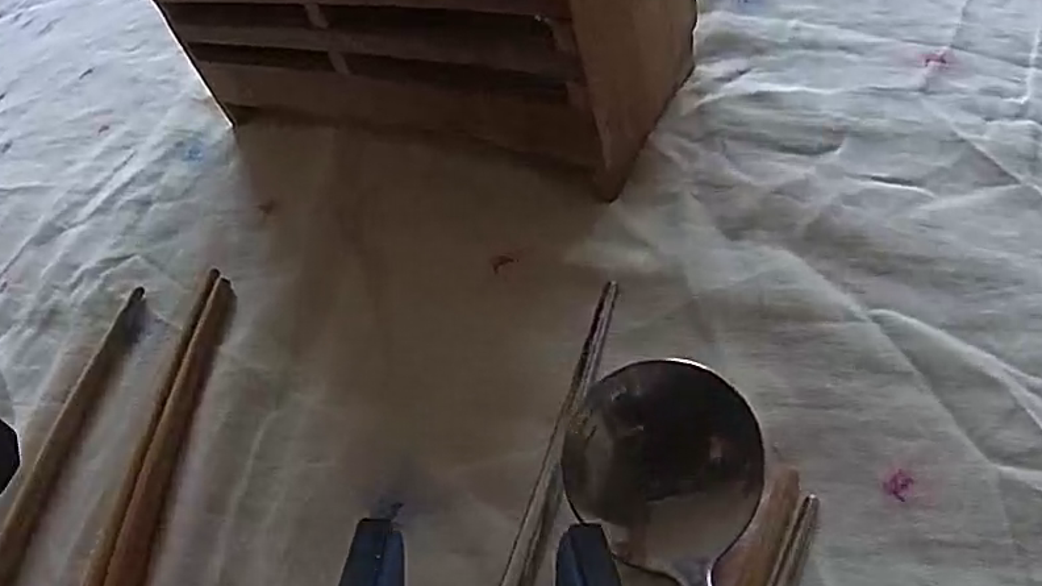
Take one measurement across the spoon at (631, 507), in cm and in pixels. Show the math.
Actual span ≈ 3.1 cm
Opposite edges: (569, 499), (747, 524)
Span in pixels = √((747 − 569)² + (524 − 499)²) = 180 px
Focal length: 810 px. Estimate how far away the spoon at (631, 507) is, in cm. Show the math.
Distance = focal length × actual span ÷ span in pixels = 810 × 3.1 ÷ 180 = 13.9 cm
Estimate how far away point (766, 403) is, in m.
0.146
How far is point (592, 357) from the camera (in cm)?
16.4
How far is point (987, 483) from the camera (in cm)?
12.3
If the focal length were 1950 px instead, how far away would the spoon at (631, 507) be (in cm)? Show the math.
Distance = focal length × actual span ÷ span in pixels = 1950 × 3.1 ÷ 180 = 33.6 cm
